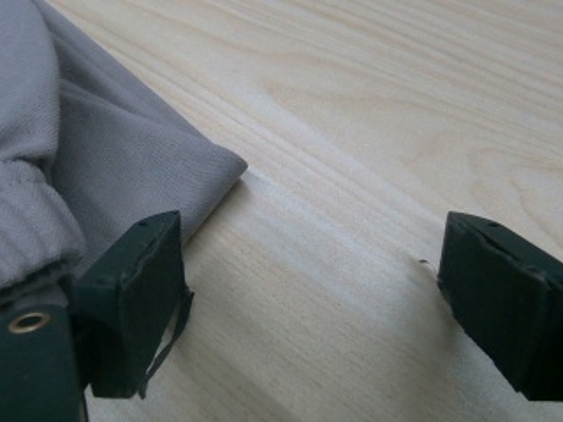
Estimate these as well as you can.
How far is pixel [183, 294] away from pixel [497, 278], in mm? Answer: Just about 76 millimeters.
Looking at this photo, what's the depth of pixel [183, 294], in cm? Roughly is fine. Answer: Pixel [183, 294] sits about 10 centimeters away.
